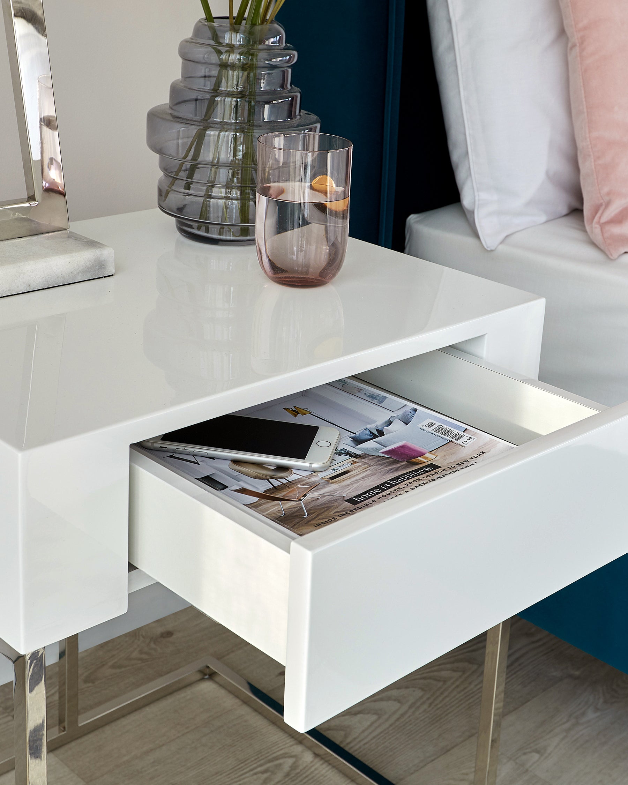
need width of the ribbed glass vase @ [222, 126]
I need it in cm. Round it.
The ribbed glass vase @ [222, 126]: about 14 centimetres.
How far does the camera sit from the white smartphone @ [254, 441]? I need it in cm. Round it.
Maybe 93 centimetres.
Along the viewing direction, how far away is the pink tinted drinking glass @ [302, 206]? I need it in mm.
Depth: 995 millimetres.
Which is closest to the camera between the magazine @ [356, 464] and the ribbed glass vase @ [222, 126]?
Going with the magazine.
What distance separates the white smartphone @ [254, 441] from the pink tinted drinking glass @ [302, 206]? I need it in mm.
I'd say 188 millimetres.
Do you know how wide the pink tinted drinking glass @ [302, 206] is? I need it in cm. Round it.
7 centimetres
